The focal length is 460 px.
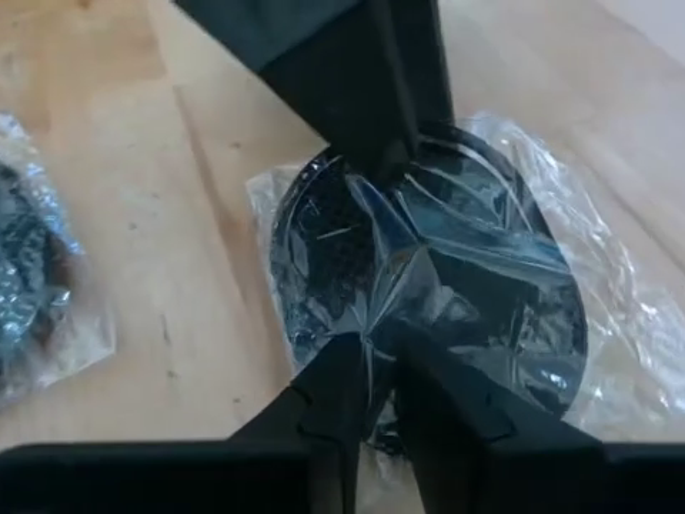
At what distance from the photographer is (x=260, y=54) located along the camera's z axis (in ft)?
0.303

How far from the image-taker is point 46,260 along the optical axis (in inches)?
5.00

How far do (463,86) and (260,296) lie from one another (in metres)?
0.108

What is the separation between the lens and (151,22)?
19.3 cm

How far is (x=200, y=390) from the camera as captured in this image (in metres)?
0.109

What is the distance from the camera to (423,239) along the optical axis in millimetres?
113

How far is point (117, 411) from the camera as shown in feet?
0.350

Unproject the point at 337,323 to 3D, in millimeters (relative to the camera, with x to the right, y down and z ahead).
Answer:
(-1, 15, 106)

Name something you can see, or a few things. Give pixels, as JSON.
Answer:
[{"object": "clear wrap", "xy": [371, 307]}]

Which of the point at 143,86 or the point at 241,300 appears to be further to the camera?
the point at 143,86

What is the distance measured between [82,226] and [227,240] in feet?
0.148

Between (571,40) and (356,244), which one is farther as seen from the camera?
(571,40)

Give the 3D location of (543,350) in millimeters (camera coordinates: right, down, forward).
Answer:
(45, 21, 105)

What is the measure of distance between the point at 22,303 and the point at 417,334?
4.04 inches

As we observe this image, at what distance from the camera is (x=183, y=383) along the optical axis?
0.111 metres

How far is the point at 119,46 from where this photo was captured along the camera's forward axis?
0.184m

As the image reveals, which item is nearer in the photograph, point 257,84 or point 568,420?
point 568,420

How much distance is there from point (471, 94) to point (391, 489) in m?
0.133
